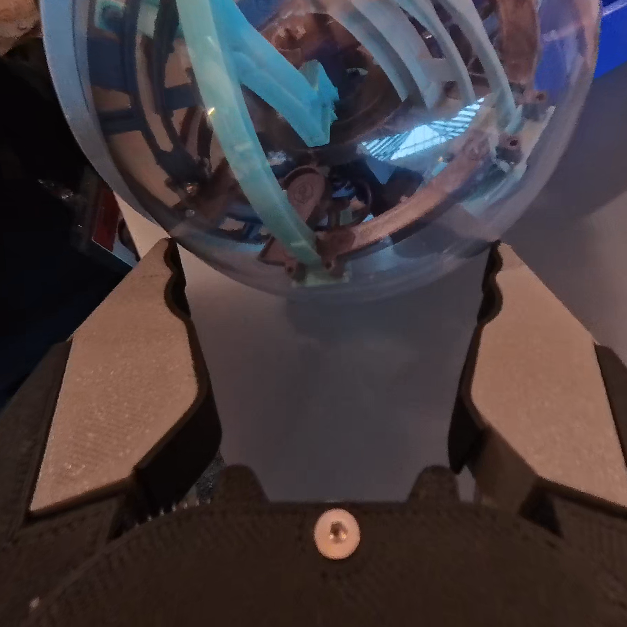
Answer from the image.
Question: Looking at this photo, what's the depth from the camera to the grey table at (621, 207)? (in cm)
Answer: 24 cm

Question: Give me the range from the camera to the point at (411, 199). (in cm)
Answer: 9 cm

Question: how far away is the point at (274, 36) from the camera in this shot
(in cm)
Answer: 8 cm

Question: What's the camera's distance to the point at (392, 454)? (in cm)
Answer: 21 cm

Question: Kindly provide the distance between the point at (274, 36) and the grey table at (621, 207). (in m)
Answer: 0.27 m

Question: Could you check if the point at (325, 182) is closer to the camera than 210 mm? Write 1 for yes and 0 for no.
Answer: 1

